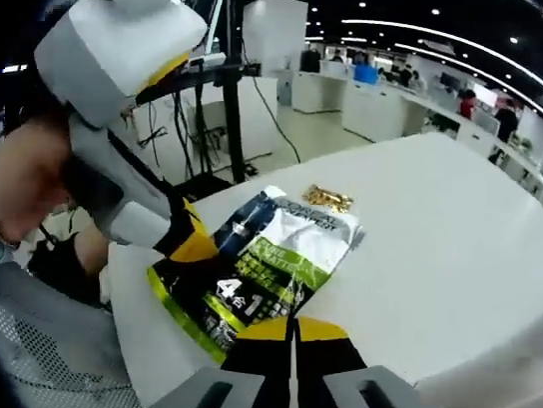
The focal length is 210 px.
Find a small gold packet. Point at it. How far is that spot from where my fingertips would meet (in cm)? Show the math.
Where the fingertips would meet: at (311, 311), depth ≈ 12.8 cm
Small gold packet: at (317, 196), depth ≈ 29.2 cm
Ahead = object depth - fingertip depth = 29.2 - 12.8 = 16.4 cm
Right of the fingertips ≈ 2.2 cm
Down from the fingertips ≈ -9.6 cm
Total distance = √(ahead² + right² + down²) = √(16.4² + 2.2² + (-9.6)²) = 19.1 cm
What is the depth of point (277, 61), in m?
3.102
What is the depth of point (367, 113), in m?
2.299
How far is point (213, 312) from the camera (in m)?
0.124
